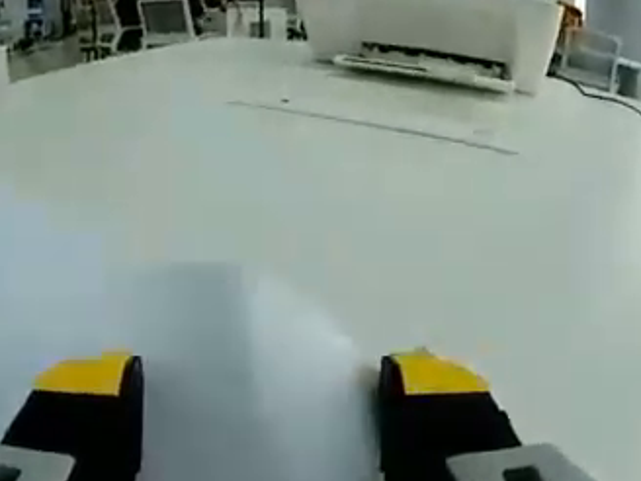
Is the point at (x=409, y=280) in excess of 13 centimeters from the lens?
[1] Yes [2] No

1

Please tell me the depth of the point at (x=98, y=0) as seen from the camera.
[1] 293.2 centimeters [2] 505.8 centimeters [3] 169.9 centimeters [4] 872.7 centimeters

1

What depth would a depth sensor at the camera report for the point at (x=512, y=159)?
[1] 50.4 centimeters [2] 30.9 centimeters [3] 82.1 centimeters

2

Determine whether the point at (x=170, y=149) is located at a distance greater than 50 centimeters from the camera.
[1] Yes [2] No

2

